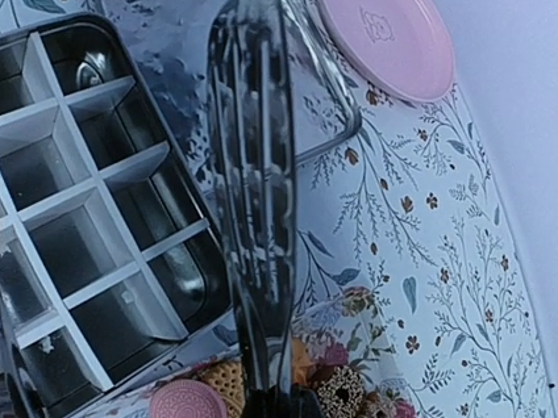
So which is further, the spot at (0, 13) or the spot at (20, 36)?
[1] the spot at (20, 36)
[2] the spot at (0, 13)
[2]
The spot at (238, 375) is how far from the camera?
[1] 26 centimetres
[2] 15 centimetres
[1]
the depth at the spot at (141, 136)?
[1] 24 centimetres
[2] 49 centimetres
[1]
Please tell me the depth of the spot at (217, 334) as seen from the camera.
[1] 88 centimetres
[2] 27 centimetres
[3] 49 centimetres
[2]
